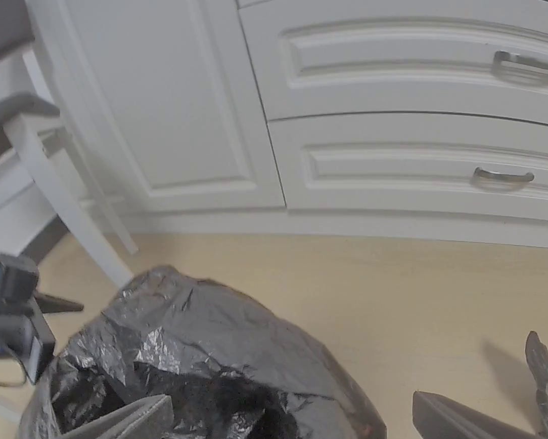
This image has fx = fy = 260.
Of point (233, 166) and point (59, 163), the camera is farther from point (59, 163).
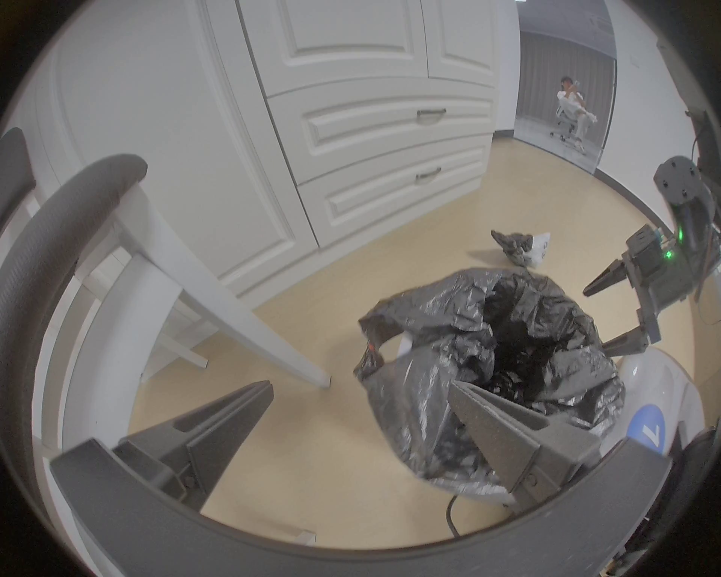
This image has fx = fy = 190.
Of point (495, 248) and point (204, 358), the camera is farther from point (495, 248).
